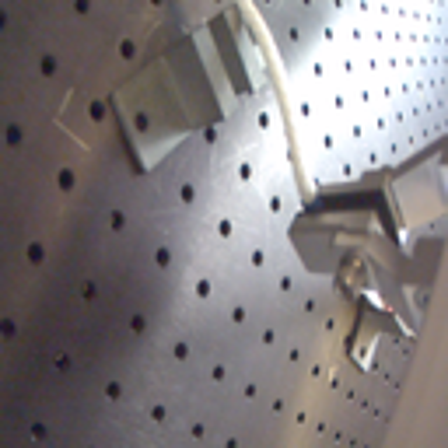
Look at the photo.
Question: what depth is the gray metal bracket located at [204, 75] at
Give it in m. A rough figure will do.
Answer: 0.14

